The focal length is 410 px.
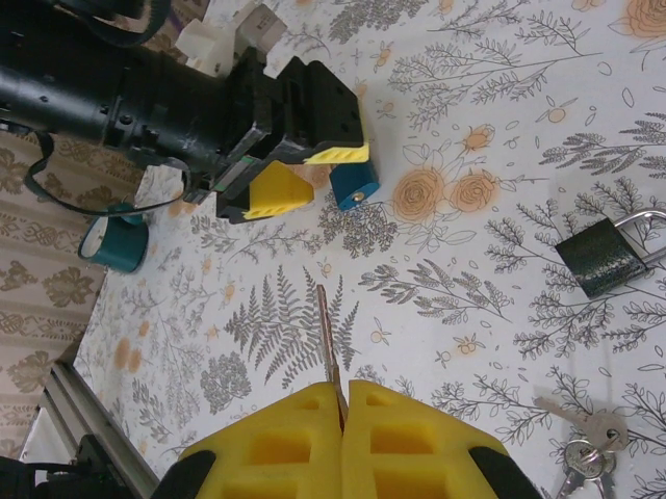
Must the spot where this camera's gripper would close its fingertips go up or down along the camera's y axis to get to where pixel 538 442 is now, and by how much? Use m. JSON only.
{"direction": "down", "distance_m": 0.061}

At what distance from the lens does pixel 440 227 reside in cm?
27.0

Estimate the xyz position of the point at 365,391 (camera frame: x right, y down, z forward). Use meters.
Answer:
(0.006, 0.029, 0.084)

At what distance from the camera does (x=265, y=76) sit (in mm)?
215

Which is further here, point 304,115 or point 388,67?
point 388,67

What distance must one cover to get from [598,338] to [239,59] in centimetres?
23.8

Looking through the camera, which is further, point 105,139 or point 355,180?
point 355,180

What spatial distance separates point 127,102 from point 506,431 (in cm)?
25.1

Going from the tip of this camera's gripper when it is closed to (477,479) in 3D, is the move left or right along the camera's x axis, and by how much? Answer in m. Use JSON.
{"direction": "right", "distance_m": 0.018}

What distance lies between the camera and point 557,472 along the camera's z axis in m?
0.192

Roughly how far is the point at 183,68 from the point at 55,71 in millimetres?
58

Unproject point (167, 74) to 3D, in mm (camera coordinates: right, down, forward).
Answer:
(-84, -87, 200)

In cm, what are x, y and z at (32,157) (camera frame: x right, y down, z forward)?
(-45.2, -13.7, 59.8)

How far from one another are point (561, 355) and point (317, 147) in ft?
0.555

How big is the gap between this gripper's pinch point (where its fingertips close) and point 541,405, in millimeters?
158

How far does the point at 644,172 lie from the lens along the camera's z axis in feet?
0.669

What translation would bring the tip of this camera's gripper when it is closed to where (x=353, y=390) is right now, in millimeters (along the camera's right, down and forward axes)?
(2, -6, -8)

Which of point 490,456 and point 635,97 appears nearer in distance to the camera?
point 490,456

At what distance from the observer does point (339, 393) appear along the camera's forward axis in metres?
0.083

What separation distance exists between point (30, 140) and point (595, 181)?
0.712 metres

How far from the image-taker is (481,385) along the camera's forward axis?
8.89 inches

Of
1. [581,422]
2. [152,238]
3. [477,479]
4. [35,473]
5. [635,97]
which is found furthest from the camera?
[152,238]

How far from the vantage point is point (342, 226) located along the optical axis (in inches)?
12.91

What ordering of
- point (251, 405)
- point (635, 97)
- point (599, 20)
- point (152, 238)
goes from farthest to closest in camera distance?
1. point (152, 238)
2. point (251, 405)
3. point (599, 20)
4. point (635, 97)

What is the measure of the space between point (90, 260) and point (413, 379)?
45.2 cm

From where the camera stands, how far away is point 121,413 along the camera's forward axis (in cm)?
47.2

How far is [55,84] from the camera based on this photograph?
176 millimetres
